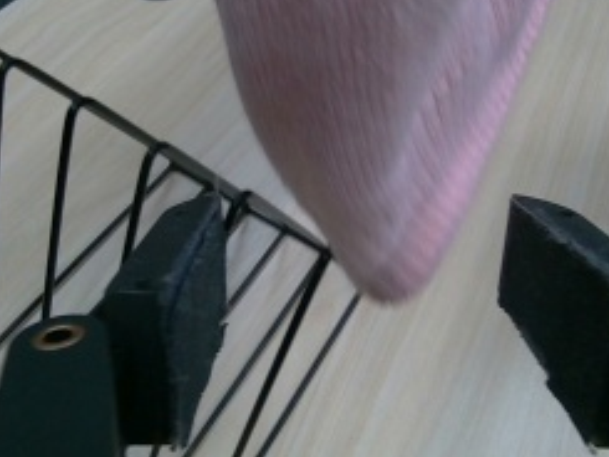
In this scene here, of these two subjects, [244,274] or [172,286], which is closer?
[172,286]

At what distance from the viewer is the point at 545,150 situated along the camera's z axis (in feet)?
1.388

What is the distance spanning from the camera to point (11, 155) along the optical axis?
37.6 centimetres

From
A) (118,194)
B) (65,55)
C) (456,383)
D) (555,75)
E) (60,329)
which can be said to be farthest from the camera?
(555,75)

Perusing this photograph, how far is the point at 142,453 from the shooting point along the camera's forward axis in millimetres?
286

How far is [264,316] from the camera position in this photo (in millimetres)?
331

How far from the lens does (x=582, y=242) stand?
0.270 feet

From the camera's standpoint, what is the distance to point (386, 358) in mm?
323

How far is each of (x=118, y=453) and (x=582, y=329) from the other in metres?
0.065

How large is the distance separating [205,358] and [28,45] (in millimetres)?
439

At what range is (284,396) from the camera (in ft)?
1.008

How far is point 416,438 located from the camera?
0.301 m

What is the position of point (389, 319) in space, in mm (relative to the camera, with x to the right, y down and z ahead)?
(53, 56, 337)

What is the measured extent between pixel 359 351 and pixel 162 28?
1.054 ft

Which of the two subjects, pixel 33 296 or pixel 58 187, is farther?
pixel 33 296

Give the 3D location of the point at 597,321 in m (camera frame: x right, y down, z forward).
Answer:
(0.041, 0.013, 0.075)

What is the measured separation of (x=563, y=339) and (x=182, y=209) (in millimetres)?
66

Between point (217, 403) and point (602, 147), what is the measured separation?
14.06 inches

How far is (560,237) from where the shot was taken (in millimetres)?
85

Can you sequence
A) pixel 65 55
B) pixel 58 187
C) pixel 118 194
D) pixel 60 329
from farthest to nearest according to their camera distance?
pixel 65 55
pixel 118 194
pixel 58 187
pixel 60 329

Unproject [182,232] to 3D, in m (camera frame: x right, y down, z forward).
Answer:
(-0.019, 0.001, 0.086)

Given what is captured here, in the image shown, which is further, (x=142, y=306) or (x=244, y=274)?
(x=244, y=274)

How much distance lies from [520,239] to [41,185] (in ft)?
1.139
